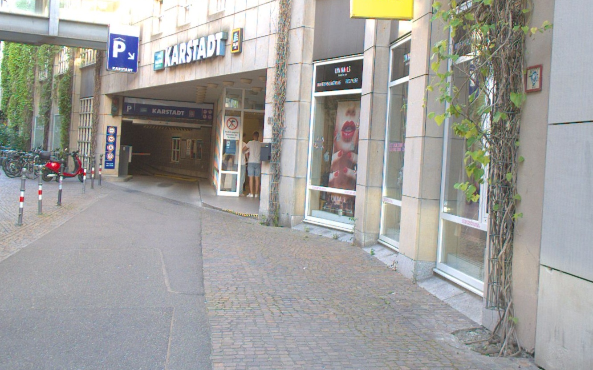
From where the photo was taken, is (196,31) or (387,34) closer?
(387,34)

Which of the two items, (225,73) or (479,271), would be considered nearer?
(479,271)

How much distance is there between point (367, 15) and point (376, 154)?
328 cm

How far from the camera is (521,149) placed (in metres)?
6.08

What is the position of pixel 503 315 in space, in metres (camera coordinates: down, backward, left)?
(1.09, -6.39, -1.82)

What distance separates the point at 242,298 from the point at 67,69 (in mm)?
30217

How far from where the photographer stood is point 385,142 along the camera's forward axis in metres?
11.9

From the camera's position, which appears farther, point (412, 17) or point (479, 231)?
point (412, 17)

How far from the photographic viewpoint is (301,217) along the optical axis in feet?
48.6

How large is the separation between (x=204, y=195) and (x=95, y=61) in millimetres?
12083

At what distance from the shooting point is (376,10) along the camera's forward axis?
9.21 meters

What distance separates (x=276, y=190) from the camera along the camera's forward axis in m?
15.2

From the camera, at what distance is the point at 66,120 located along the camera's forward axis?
33.0 meters

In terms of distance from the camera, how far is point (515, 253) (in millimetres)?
6112

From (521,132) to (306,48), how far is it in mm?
8999

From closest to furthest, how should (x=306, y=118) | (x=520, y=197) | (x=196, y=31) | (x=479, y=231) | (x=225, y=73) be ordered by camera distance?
(x=520, y=197)
(x=479, y=231)
(x=306, y=118)
(x=225, y=73)
(x=196, y=31)

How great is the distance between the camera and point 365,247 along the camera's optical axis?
1202 centimetres

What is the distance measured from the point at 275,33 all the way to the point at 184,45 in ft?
17.0

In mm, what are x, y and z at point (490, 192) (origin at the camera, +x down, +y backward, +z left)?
(72, -7583, -2037)

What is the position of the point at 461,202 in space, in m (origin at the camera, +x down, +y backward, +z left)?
(0.20, -9.04, -2.07)

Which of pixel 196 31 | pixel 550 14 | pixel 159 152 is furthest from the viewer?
pixel 159 152

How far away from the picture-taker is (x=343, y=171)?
45.4ft

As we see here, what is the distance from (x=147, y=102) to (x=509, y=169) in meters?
23.8
